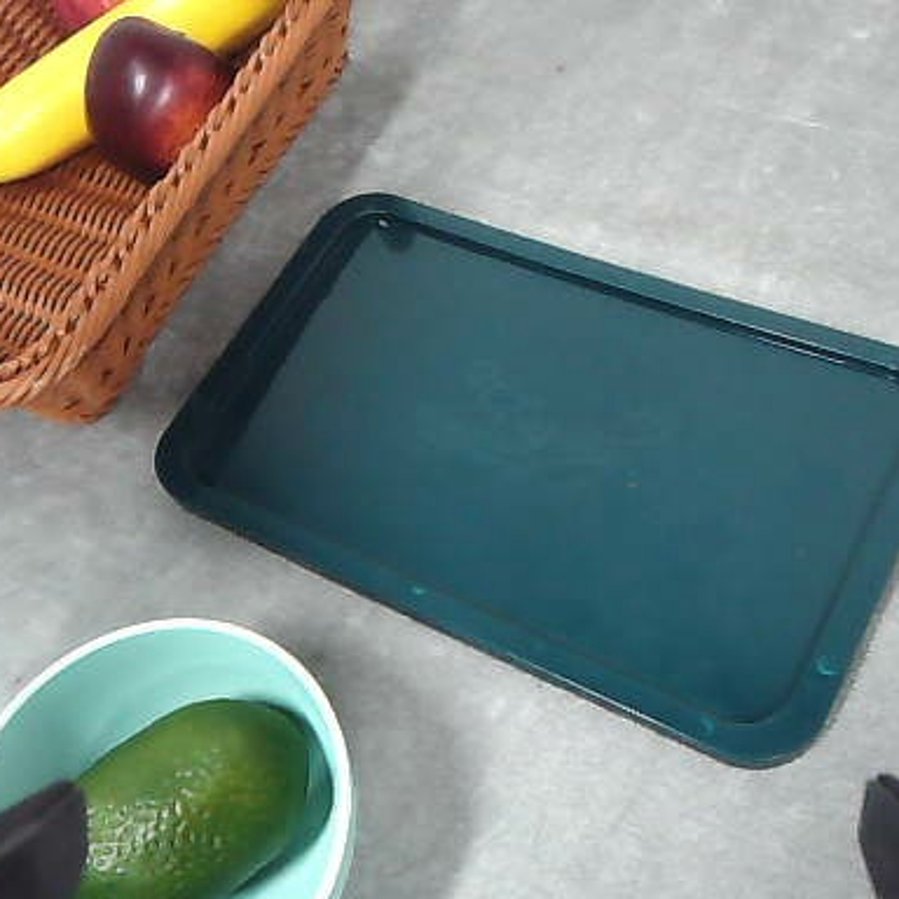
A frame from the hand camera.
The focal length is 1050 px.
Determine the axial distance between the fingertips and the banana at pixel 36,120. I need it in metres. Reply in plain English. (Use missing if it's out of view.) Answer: Along the gripper's pointing direction, the banana at pixel 36,120 lies ahead of the fingertips by 0.384 m.
